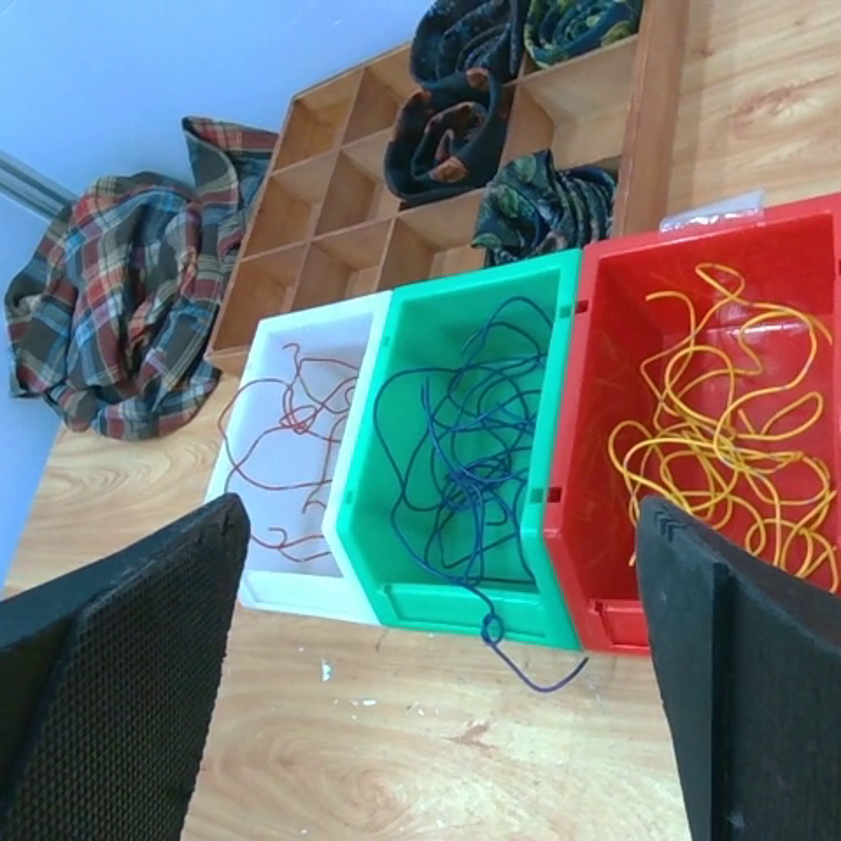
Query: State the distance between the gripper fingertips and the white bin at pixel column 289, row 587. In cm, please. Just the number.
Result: 32
